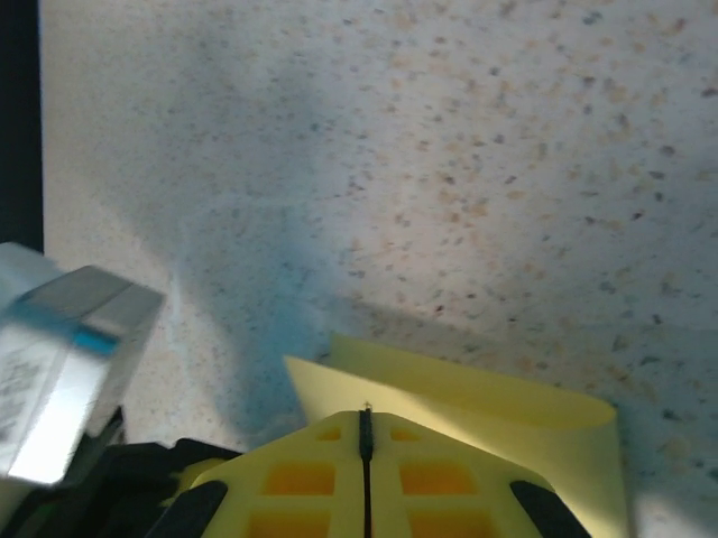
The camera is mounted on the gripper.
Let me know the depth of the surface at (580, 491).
I'd estimate 93 millimeters.
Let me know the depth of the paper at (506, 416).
I'd estimate 106 millimeters.
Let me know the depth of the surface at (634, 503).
I'd estimate 87 millimeters.
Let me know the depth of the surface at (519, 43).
I'd estimate 97 millimeters.
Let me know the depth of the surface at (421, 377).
I'd estimate 124 millimeters.
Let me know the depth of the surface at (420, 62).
I'd estimate 117 millimeters.
